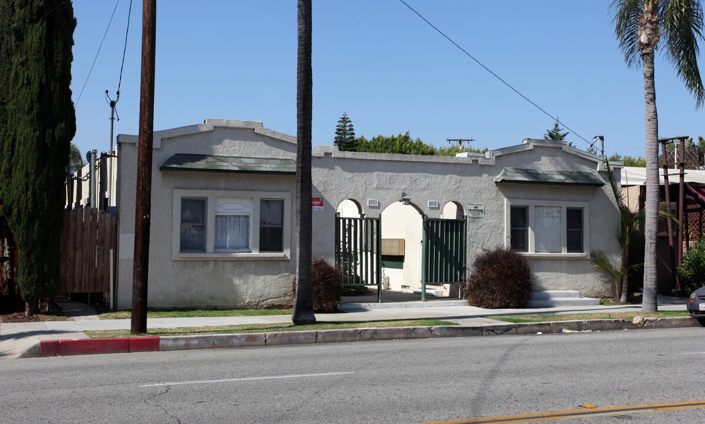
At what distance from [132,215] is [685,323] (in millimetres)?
12382

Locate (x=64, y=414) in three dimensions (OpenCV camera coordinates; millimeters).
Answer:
(-2672, 1883, 6621)

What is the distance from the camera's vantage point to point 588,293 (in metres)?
19.7

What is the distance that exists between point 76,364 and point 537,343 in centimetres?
742

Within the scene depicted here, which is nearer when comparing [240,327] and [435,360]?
[435,360]

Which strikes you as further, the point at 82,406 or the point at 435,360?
the point at 435,360

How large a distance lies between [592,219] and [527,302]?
134 inches

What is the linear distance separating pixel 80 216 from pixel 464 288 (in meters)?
9.55

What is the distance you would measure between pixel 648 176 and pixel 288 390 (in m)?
12.1

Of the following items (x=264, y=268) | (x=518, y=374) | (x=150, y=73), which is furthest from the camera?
(x=264, y=268)

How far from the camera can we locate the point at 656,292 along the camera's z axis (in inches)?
663

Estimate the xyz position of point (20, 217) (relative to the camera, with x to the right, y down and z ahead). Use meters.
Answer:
(-6.43, 0.11, 13.82)

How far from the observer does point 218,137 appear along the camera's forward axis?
16609 millimetres

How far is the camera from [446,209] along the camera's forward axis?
65.7 ft

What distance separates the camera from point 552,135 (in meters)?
67.1

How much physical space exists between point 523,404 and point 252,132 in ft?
37.0

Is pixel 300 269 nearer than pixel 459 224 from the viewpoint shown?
Yes

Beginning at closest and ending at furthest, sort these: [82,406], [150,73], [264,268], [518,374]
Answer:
1. [82,406]
2. [518,374]
3. [150,73]
4. [264,268]

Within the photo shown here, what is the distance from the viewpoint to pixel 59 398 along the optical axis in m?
7.37

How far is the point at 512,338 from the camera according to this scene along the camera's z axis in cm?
1328

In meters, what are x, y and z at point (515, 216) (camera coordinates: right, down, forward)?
(4.39, 0.12, 19.27)

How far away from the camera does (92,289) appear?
15.6 m

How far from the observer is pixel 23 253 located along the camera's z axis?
13.9 metres
